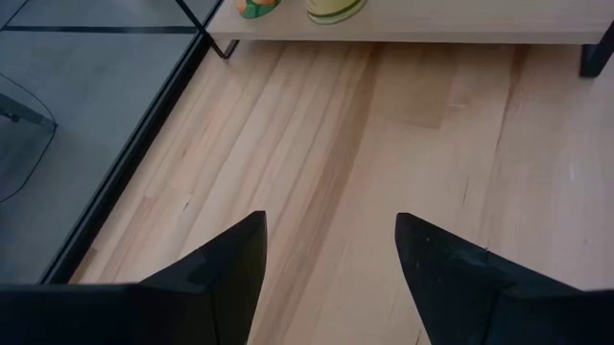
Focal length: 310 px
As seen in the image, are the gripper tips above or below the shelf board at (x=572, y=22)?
below
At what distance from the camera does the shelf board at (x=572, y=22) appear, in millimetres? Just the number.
228
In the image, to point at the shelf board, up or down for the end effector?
up
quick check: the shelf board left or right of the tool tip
right
